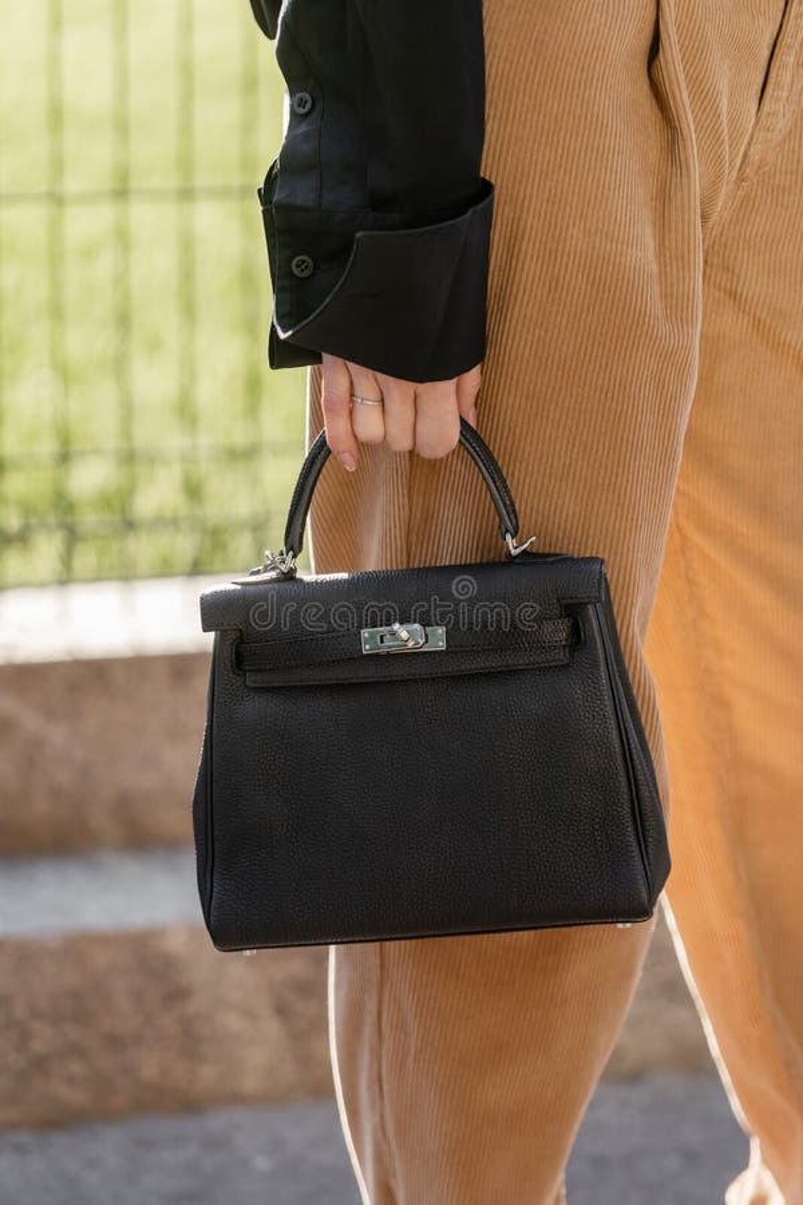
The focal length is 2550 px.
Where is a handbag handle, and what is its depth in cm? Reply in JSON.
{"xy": [470, 447], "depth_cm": 147.0}
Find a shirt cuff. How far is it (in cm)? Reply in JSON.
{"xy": [380, 285], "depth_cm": 140.9}
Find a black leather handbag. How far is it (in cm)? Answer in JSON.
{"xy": [422, 749], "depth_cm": 146.0}
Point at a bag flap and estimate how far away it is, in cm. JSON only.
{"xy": [406, 597], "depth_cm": 145.4}
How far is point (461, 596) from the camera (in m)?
1.45
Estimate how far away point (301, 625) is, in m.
1.46
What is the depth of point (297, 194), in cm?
143.0
